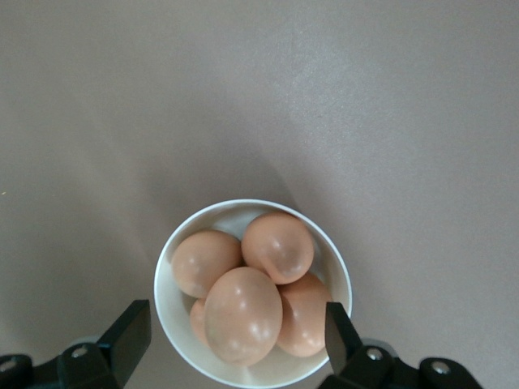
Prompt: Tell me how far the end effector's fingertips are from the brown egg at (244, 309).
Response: approx. 5 millimetres

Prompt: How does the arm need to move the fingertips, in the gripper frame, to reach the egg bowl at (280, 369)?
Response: right by 23 millimetres, down by 54 millimetres, forward by 28 millimetres

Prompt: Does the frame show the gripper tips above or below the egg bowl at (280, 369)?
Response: above

